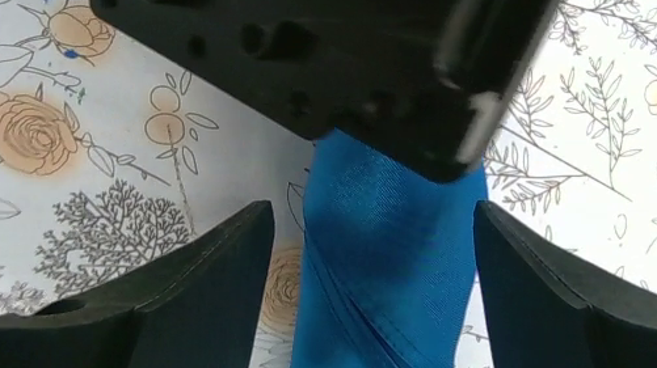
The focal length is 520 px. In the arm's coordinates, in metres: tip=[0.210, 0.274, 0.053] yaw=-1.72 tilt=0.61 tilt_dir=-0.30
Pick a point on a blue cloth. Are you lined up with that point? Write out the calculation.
Blue cloth: at (390, 257)
Going straight down, the gripper lands at: (370, 203)
Gap right in the image ≈ 0.007 m
Gap up in the image ≈ -0.018 m
Image right, in the arm's axes = (cos(yaw), sin(yaw)) = (cos(-1.72), sin(-1.72)) = (-0.149, -0.989)
Image up, in the arm's axes = (-sin(yaw), cos(yaw)) = (0.989, -0.149)
Move = gap right · image right + gap up · image up = 0.007 · (-0.149, -0.989) + (-0.018) · (0.989, -0.149) = (-0.019, -0.004) m
New position = tip + move = (0.210, 0.274) + (-0.019, -0.004) = (0.191, 0.270) m
Length of the move = √((-0.019)² + (-0.004)²) = 0.019 m
Lined up (within 0.02 m)? 0.019 < 0.02, so yes
